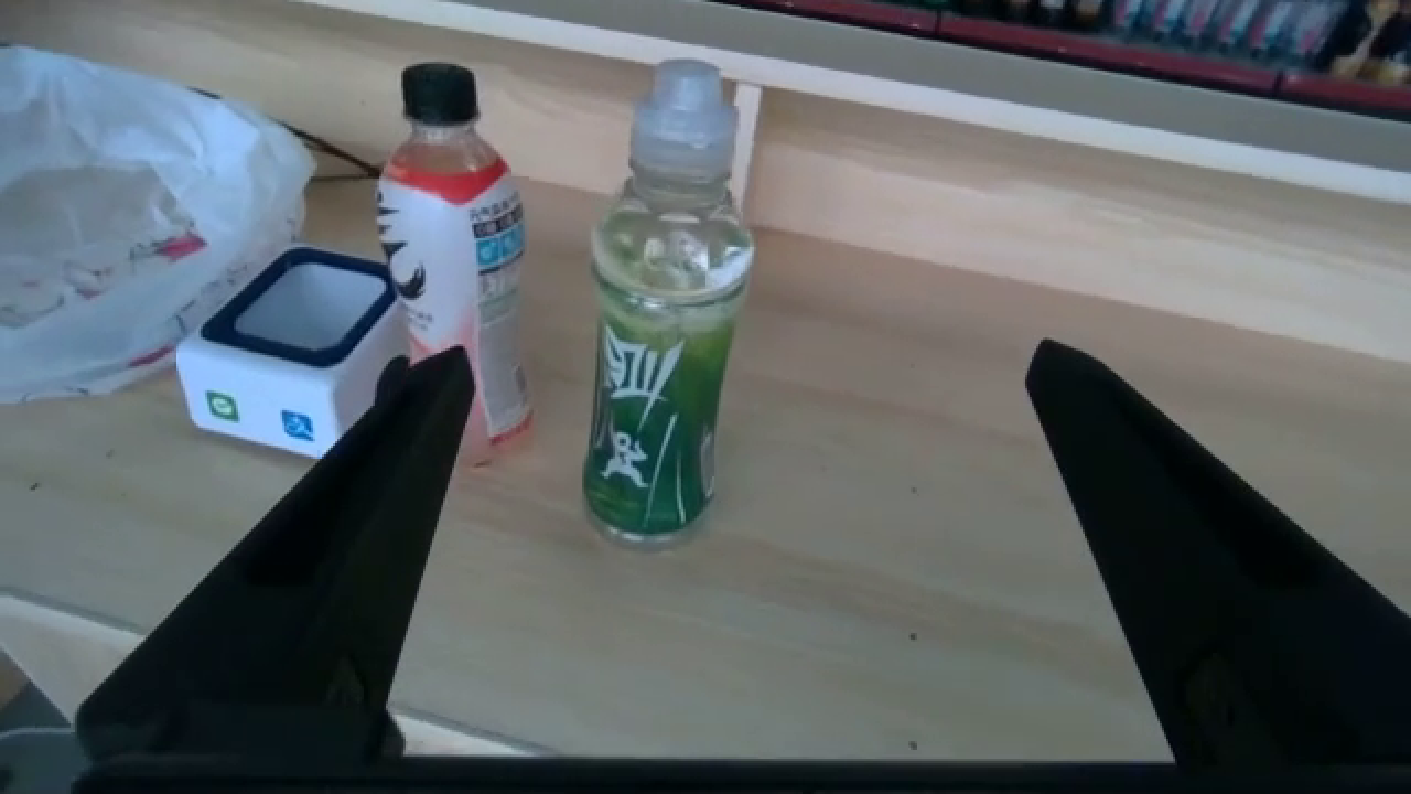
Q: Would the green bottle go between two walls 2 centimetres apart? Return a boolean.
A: False
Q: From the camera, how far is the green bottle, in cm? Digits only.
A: 29.0
